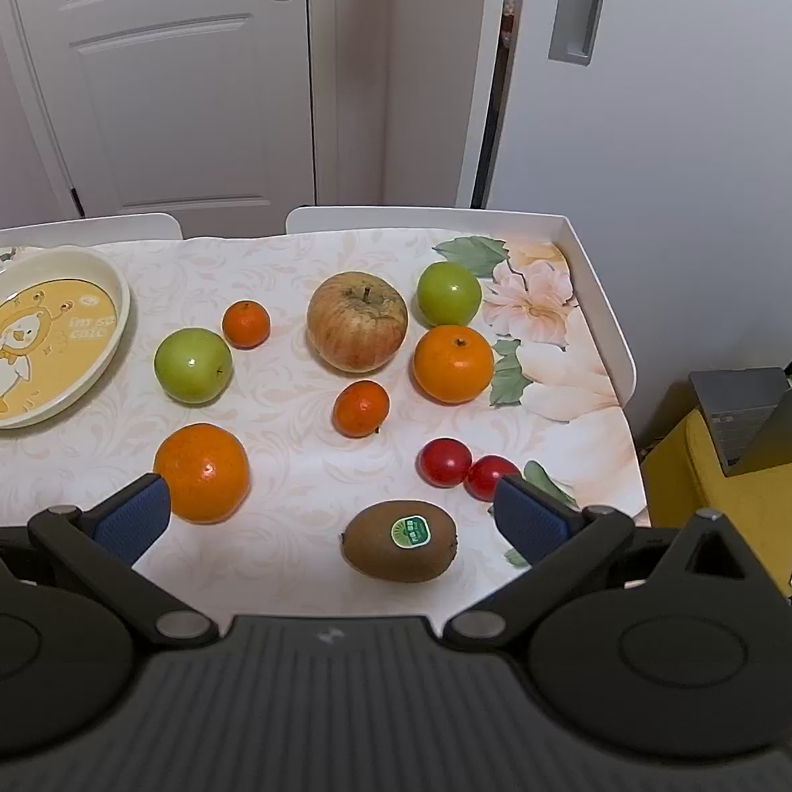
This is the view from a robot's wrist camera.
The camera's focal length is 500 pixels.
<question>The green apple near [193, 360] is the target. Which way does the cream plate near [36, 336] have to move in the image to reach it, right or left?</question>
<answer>Right.</answer>
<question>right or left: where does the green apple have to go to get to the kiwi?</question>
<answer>Right.</answer>
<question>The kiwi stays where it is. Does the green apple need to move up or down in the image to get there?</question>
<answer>Down.</answer>
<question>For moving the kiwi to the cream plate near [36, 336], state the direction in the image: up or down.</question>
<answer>Up.</answer>
